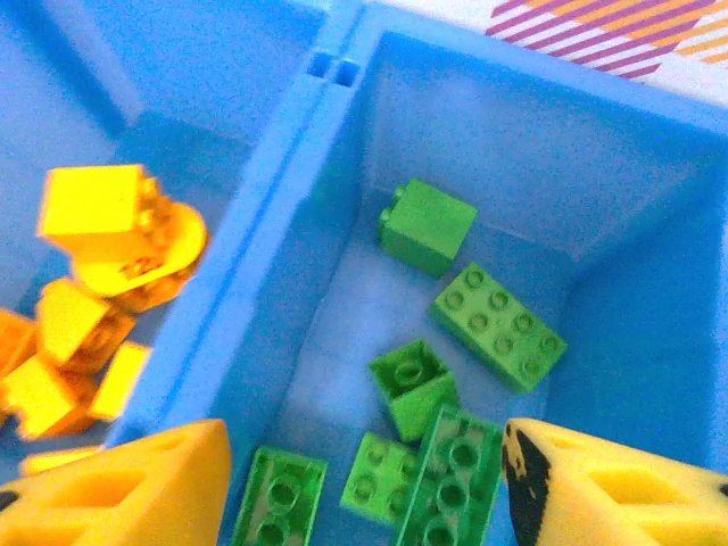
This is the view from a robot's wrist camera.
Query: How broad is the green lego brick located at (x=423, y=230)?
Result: 0.041m or so.
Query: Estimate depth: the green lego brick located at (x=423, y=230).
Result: Close to 0.222m.
